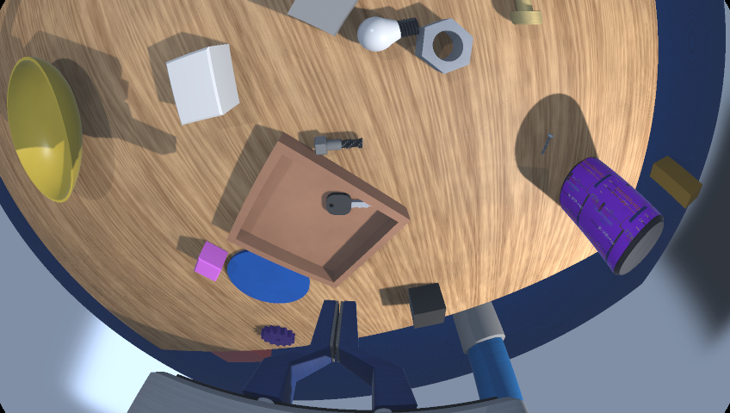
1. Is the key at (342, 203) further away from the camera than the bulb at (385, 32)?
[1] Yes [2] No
1
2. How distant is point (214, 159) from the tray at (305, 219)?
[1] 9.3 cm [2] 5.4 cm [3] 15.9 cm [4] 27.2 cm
1
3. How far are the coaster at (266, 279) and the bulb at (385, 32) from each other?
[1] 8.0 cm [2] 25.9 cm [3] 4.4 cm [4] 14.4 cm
2
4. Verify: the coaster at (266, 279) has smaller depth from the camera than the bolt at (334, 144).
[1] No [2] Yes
1
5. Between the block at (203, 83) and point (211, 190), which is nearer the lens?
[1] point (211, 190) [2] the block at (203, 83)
2
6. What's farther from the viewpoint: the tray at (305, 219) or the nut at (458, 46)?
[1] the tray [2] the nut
1
